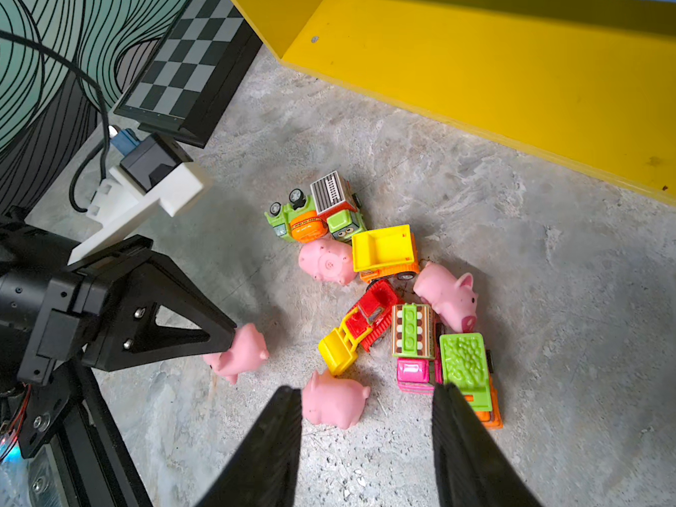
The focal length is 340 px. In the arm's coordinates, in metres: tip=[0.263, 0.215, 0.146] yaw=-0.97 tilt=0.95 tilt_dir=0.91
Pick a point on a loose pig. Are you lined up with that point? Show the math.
Loose pig: pixel (332, 401)
Spot straight below the gripper: (447, 386)
Error right in the picture: about -0.068 m
Error up in the picture: about -0.009 m
Picture right, in the arm's axes = (cos(yaw), sin(yaw)) = (cos(-0.97), sin(-0.97)) = (0.565, -0.825)
Picture up, in the arm's axes = (-sin(yaw), cos(yaw)) = (0.825, 0.565)
Move = error right * picture right + error up * picture up = -0.068 * (0.565, -0.825) + (-0.009) * (0.825, 0.565) = (-0.046, 0.051) m
Goal = tip + move = (0.263, 0.215) + (-0.046, 0.051) = (0.217, 0.266) m
Length of the move = sqrt((-0.046)^2 + 0.051^2) = 0.069 m
Lined up (within 0.02 m)? 0.069 >= 0.02, so no
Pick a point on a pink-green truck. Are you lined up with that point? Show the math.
Pink-green truck: pixel (414, 343)
Spot straight below the gripper: (447, 386)
Error right in the picture: about -0.013 m
Error up in the picture: about 0.022 m
Picture right, in the arm's axes = (cos(yaw), sin(yaw)) = (cos(-0.97), sin(-0.97)) = (0.565, -0.825)
Picture up, in the arm's axes = (-sin(yaw), cos(yaw)) = (0.825, 0.565)
Move = error right * picture right + error up * picture up = -0.013 * (0.565, -0.825) + 0.022 * (0.825, 0.565) = (0.011, 0.023) m
Goal = tip + move = (0.263, 0.215) + (0.011, 0.023) = (0.274, 0.238) m
Length of the move = sqrt(0.011^2 + 0.023^2) = 0.025 m
Lined up (within 0.02 m)? 0.025 >= 0.02, so no
